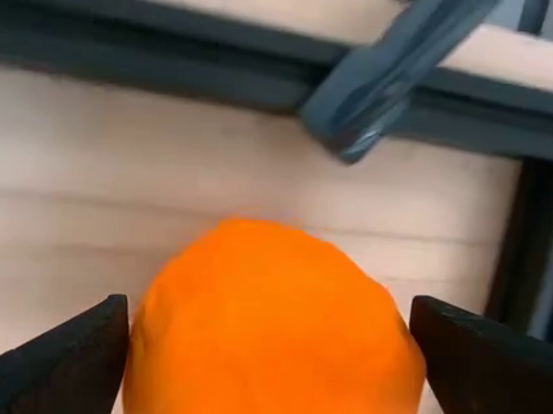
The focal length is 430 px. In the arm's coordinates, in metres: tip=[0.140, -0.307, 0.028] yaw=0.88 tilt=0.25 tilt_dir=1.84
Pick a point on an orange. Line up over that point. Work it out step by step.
Orange: at (271, 347)
Going straight down, the gripper lands at: (277, 310)
Error right in the image ≈ -0.007 m
Error up in the image ≈ -0.001 m
Image right, in the arm's axes = (cos(yaw), sin(yaw)) = (cos(0.88), sin(0.88)) = (0.637, 0.771)
Image up, in the arm's axes = (-sin(yaw), cos(yaw)) = (-0.771, 0.637)
Move = error right × image right + error up × image up = -0.007 × (0.637, 0.771) + (-0.001) × (-0.771, 0.637) = (-0.004, -0.006) m
New position = tip + move = (0.140, -0.307) + (-0.004, -0.006) = (0.136, -0.313) m
Length of the move = √((-0.004)² + (-0.006)²) = 0.007 m
Lined up before moving (within 0.02 m)? 0.007 < 0.02, so yes
